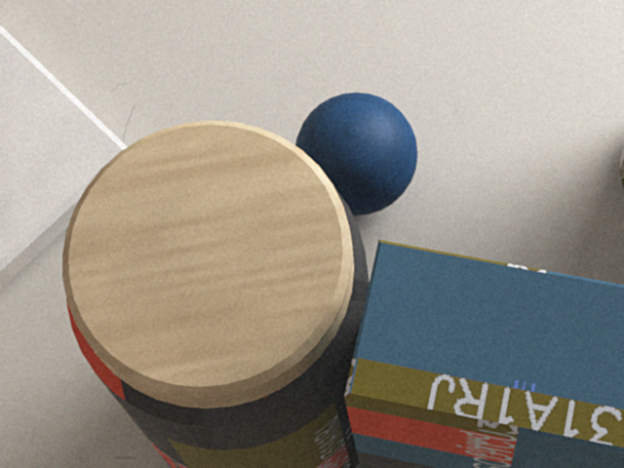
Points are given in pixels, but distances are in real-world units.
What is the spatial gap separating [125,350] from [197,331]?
0.017 metres

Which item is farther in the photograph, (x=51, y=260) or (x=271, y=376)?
(x=51, y=260)

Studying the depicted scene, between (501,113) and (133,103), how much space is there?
12.6cm

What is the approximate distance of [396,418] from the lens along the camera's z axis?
34.7 centimetres

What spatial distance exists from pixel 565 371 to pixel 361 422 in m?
0.049

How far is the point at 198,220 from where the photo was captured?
0.382 meters

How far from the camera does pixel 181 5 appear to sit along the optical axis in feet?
1.859

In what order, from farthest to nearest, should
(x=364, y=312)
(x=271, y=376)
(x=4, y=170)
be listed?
(x=4, y=170), (x=271, y=376), (x=364, y=312)

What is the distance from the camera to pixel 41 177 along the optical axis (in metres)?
0.533

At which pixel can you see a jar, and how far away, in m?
[220, 296], 0.375 m

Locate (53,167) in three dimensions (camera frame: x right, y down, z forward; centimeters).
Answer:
(-8.6, -2.2, 53.4)

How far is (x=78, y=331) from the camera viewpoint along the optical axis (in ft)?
1.294

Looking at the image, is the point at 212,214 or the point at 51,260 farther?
the point at 51,260

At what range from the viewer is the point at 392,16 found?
559mm

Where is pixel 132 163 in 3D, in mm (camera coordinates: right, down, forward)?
(-43, -17, 388)

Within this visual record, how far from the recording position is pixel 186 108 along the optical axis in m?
0.553

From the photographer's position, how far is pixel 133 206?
0.384m

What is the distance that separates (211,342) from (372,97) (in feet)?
0.540
